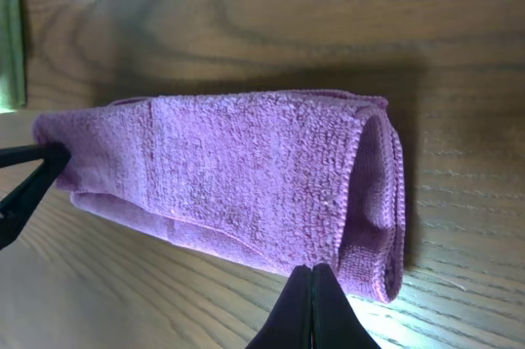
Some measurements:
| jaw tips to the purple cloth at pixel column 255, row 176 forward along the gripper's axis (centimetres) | 7.1 |
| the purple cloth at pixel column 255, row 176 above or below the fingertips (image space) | above |
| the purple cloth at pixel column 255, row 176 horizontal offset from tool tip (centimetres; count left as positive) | 2.6 |
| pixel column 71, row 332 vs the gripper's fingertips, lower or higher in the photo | lower |
